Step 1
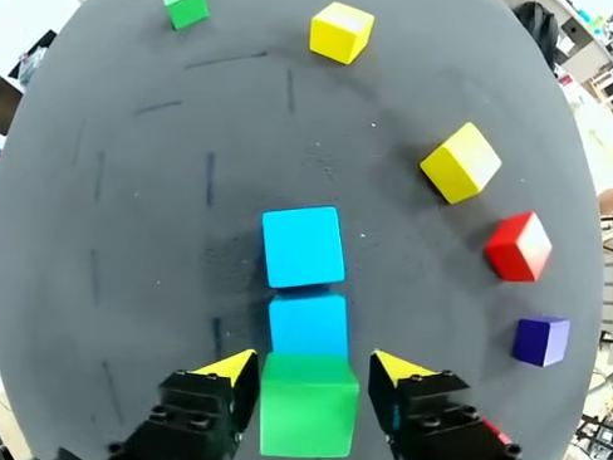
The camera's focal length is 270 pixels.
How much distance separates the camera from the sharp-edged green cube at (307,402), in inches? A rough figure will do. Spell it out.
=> Three inches
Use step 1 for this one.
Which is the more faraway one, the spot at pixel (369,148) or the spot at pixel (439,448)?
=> The spot at pixel (369,148)
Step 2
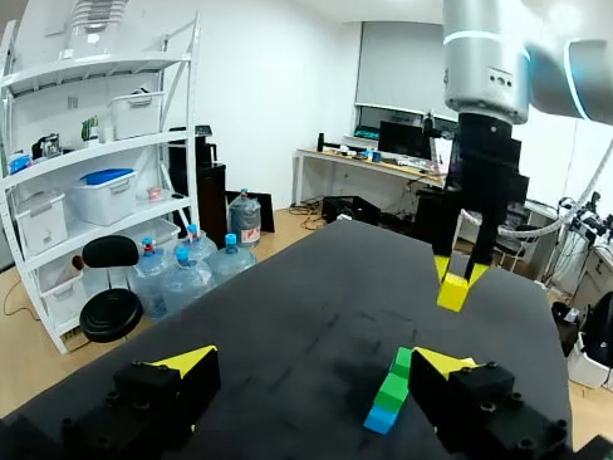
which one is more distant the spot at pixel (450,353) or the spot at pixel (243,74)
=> The spot at pixel (243,74)
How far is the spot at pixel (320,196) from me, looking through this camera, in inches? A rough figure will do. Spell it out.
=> One hundred thirty-three inches
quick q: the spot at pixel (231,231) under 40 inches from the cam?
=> No
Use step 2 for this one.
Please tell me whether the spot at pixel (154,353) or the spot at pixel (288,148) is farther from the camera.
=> The spot at pixel (288,148)
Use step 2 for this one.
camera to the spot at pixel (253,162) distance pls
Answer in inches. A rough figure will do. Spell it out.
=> Ninety-four inches
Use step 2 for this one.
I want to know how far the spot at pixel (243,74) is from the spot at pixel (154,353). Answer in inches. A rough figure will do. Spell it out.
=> Eighty-nine inches
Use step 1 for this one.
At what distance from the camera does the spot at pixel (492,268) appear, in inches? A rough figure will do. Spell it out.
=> Five inches
